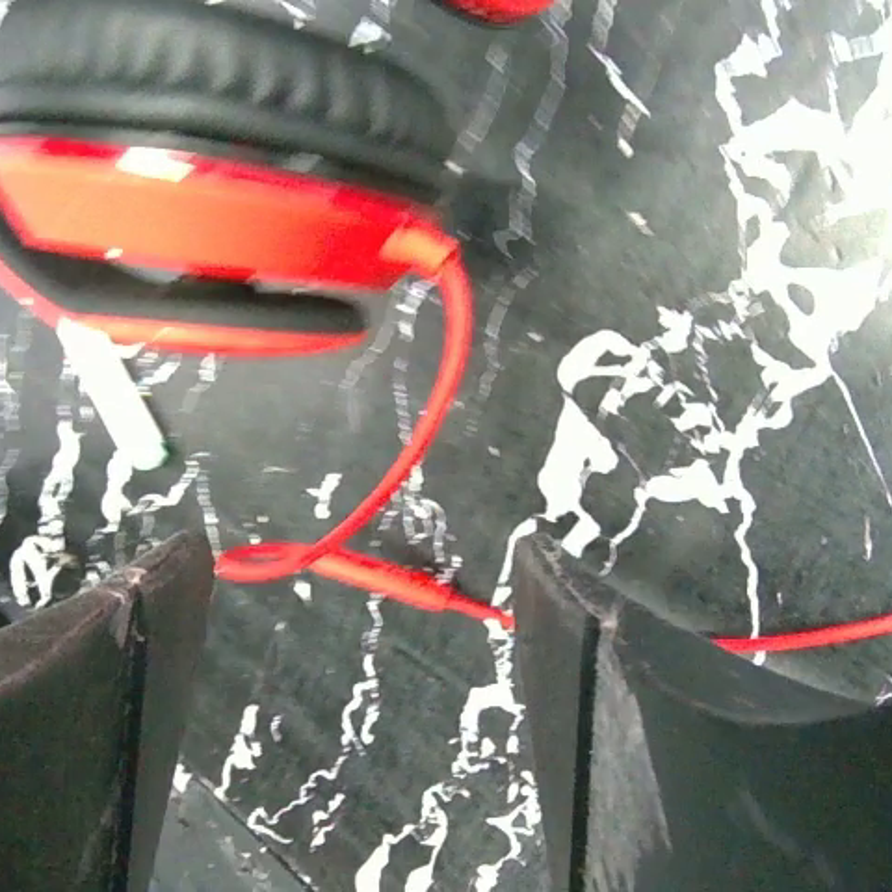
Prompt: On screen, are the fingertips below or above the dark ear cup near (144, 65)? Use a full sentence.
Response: The fingertips appear below the dark ear cup near (144, 65) in the picture.

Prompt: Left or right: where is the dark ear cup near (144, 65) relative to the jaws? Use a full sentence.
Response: For alignment with the dark ear cup near (144, 65), the direction of travel is left.

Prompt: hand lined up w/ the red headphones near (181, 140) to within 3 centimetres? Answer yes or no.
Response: no

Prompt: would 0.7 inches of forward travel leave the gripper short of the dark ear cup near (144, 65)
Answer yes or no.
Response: yes

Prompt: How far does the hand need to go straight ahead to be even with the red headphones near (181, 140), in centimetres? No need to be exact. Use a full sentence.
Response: For the fingertips to be even with the red headphones near (181, 140), the arm must advance 3 centimetres.

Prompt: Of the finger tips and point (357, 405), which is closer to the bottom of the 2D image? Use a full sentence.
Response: The finger tips are closer to the bottom edge than point (357, 405).

